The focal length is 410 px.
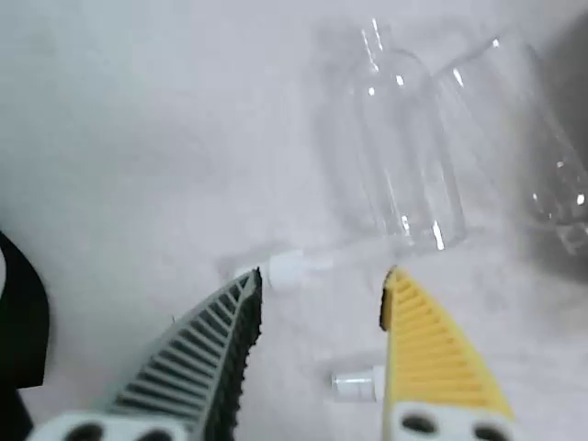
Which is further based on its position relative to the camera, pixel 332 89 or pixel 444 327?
pixel 332 89

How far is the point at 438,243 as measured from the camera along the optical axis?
0.757ft

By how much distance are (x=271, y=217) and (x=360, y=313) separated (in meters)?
0.077

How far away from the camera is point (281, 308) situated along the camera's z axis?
246mm

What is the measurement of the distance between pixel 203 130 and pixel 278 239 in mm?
75

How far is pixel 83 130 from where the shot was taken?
0.240 m

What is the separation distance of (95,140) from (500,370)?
0.269m

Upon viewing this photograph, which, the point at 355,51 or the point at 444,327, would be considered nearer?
the point at 444,327

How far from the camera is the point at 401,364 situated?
9.5 centimetres

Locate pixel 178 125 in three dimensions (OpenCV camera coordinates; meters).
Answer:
(-0.065, -0.054, 0.234)

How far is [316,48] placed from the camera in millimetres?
220

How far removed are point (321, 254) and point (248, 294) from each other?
4.79 inches

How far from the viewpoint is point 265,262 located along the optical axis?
242 mm

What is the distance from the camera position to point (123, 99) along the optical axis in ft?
0.771

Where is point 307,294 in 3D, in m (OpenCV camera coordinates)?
(0.007, 0.043, 0.243)

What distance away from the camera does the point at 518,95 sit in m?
0.214

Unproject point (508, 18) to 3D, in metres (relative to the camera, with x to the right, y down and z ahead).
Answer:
(0.107, -0.102, 0.209)

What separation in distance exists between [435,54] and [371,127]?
48 millimetres

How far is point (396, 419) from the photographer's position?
7.7 cm

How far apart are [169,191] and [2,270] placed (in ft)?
0.374

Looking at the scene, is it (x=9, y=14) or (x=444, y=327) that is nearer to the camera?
(x=444, y=327)
